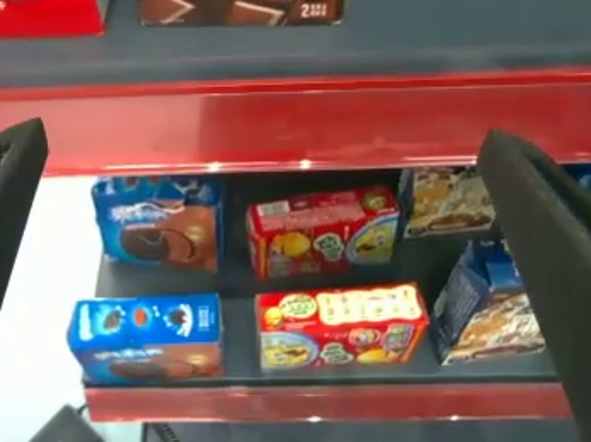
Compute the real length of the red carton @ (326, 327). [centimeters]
14.6
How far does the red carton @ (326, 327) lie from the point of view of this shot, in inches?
19.0
